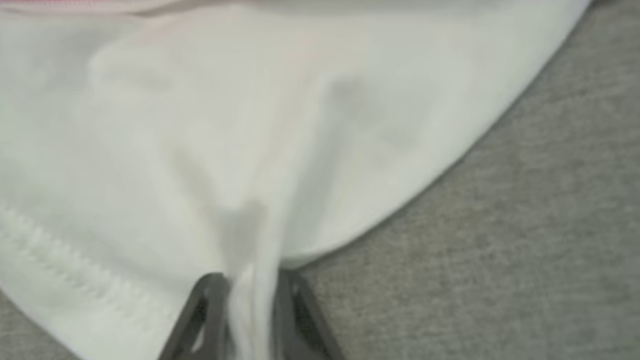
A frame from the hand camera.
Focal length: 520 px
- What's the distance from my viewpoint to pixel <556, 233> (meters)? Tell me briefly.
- I'd say 0.088 meters.
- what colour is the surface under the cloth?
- grey
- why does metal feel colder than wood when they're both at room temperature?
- metal conducts heat away from your hand faster than wood does.
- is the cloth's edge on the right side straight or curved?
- curved
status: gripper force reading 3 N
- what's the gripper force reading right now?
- the gripper force reading is 3 N.
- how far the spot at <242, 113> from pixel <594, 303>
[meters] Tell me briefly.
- About 0.070 meters.
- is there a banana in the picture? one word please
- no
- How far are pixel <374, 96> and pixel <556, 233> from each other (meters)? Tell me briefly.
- Estimated: 0.040 meters.
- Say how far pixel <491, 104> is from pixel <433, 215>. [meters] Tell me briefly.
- 0.024 meters or so.
